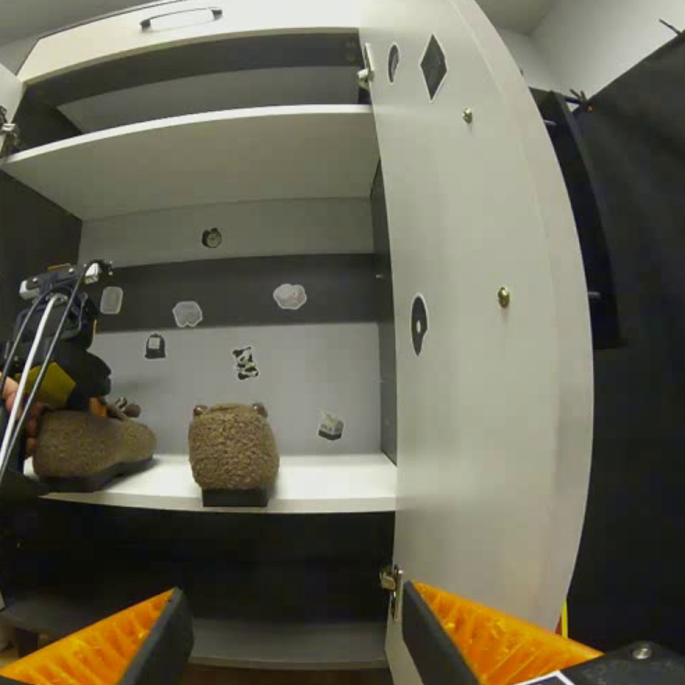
<question>Am I right that the brown fuzzy shoe seen at [235, 460] is wider than 10 cm?</question>
<answer>no</answer>
